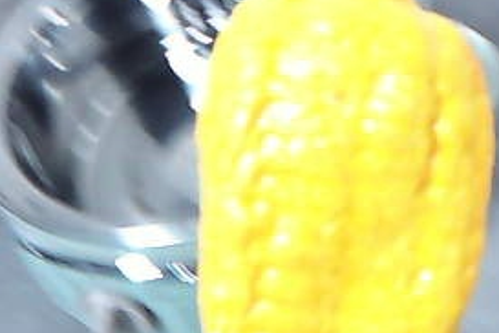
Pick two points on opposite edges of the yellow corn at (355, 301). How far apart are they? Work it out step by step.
Actual span ≈ 3.4 cm
Opposite edges: (200, 299), (465, 304)
Apparent span = √((465 - 200)² + (304 - 299)²) = 265 px
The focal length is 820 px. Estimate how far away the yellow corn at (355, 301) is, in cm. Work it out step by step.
Depth = focal length · actual span / apparent span = 820 · 3.4 / 265 = 10.5 cm
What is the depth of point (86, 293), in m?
0.376
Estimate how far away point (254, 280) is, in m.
0.101
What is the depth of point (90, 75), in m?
0.475
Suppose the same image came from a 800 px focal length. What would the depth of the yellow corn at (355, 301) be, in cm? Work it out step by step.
Depth = focal length · actual span / apparent span = 800 · 3.4 / 265 = 10.3 cm
